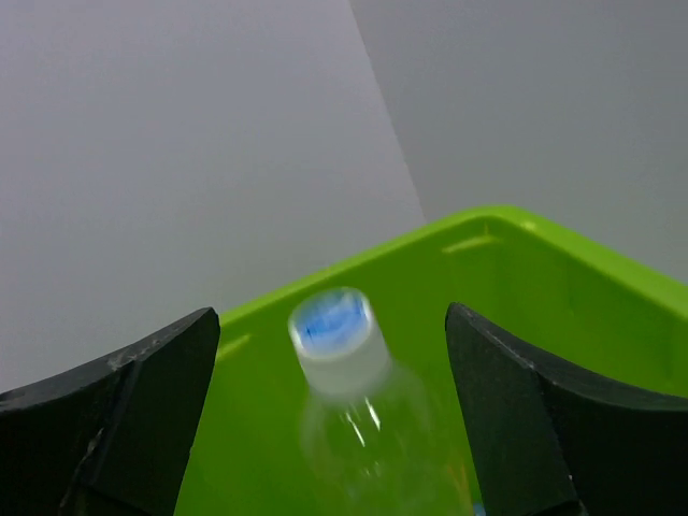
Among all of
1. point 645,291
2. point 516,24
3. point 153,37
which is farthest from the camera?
point 153,37

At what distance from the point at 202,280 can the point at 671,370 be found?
45.5 centimetres

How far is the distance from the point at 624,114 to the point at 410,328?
25.5 centimetres

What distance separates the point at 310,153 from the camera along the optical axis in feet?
1.815

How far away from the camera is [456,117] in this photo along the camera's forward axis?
0.511m

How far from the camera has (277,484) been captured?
14.02 inches

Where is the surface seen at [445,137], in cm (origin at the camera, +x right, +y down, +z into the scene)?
(12.7, -15.9, 54.2)

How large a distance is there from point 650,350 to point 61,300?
0.508m

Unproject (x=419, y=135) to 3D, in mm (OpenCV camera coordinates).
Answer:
(101, -172, 582)

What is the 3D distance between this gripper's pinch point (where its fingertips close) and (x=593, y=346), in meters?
0.193

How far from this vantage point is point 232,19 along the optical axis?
47.6 cm

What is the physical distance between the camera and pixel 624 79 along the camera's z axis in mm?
339

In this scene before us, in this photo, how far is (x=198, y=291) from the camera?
20.19 inches

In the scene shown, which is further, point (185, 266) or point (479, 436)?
point (185, 266)

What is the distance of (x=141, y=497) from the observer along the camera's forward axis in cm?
9.6

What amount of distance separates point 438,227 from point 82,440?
298 millimetres

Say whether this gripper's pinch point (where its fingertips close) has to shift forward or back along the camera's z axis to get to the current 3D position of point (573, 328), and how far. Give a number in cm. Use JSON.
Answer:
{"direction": "forward", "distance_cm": 12.5}

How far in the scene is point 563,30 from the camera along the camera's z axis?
35.9 cm

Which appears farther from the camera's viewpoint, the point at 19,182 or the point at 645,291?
the point at 19,182

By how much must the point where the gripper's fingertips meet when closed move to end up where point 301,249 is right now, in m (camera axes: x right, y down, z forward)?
(-0.055, -0.034, 0.424)

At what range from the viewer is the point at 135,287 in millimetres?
476

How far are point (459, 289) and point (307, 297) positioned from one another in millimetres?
128

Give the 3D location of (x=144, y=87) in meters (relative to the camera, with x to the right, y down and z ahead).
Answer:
(-0.213, -0.183, 0.444)

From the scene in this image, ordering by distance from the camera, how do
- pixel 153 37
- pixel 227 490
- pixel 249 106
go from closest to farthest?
pixel 227 490 → pixel 153 37 → pixel 249 106

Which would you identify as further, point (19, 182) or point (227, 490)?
point (19, 182)

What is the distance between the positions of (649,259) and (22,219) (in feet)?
1.991

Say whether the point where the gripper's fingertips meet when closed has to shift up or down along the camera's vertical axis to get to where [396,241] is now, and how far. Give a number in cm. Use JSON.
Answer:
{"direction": "up", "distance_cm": 3.6}
